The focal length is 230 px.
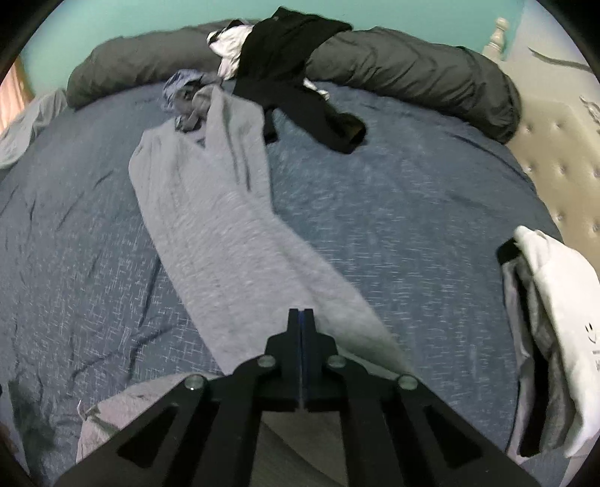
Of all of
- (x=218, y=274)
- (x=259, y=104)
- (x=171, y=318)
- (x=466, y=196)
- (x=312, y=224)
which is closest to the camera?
(x=218, y=274)

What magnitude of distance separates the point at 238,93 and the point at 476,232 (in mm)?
584

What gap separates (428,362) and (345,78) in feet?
2.229

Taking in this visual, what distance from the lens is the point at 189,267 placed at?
19.1cm

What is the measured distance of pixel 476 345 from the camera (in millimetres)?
211

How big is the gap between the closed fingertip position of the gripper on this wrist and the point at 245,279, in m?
0.061

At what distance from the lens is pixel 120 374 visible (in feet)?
0.539

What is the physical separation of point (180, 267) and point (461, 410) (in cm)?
34.9

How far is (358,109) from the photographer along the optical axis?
45.8cm

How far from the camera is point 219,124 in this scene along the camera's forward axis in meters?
0.307

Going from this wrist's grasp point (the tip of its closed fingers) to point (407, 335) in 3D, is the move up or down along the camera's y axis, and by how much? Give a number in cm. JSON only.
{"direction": "down", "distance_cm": 5.3}

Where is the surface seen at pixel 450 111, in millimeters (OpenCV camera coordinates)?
(485, -455, 502)

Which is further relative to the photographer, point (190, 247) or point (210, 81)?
point (210, 81)

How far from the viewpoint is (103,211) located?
0.831 feet

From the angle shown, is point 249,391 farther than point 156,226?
No

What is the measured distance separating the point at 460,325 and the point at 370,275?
0.463 ft

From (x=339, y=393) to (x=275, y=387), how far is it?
0.84 inches

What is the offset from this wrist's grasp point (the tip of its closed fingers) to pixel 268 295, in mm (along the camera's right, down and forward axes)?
(-22, -7, 31)

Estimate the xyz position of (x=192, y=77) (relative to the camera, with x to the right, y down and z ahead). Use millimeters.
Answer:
(-231, -383, 347)

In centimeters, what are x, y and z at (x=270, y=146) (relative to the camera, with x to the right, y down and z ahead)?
(-4.7, -17.7, 34.7)

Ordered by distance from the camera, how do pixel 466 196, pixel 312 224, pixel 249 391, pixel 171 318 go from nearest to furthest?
pixel 249 391 → pixel 171 318 → pixel 312 224 → pixel 466 196

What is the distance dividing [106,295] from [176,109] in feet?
1.243

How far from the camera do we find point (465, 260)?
27.3cm

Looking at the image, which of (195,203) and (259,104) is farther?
(259,104)

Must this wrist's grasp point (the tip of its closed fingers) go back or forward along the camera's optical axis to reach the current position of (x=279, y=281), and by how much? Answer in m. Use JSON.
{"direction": "forward", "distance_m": 0.033}

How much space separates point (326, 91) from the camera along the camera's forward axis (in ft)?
1.519

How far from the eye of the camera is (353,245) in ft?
0.888
